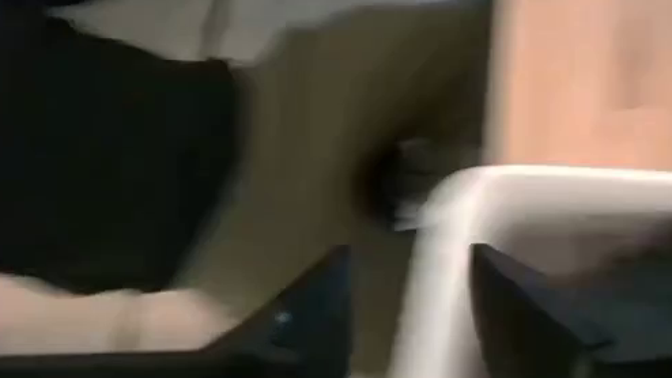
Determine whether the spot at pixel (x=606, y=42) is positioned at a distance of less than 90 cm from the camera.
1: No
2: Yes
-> 2
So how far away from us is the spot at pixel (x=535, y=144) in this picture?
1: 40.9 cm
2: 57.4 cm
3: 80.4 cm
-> 1
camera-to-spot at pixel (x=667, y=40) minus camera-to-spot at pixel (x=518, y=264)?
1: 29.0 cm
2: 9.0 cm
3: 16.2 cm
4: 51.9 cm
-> 1
